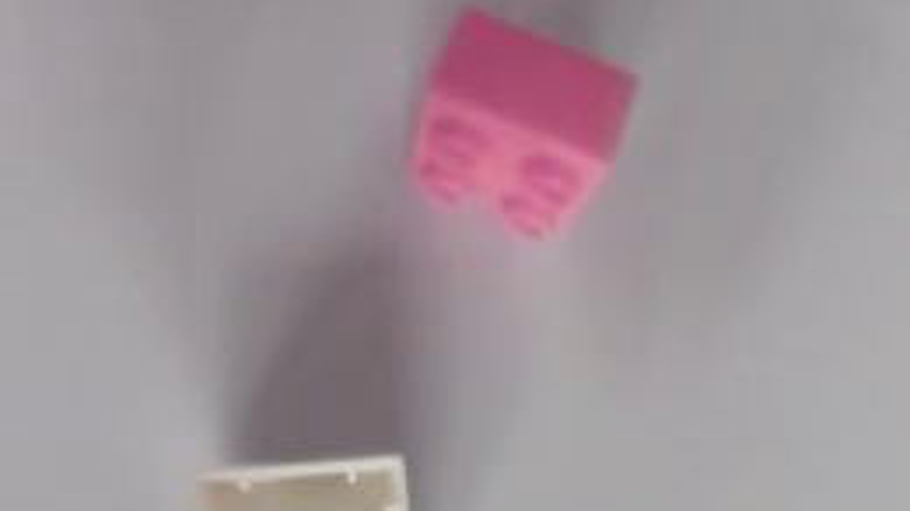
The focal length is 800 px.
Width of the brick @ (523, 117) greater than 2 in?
No
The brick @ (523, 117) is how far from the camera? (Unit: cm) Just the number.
11.9
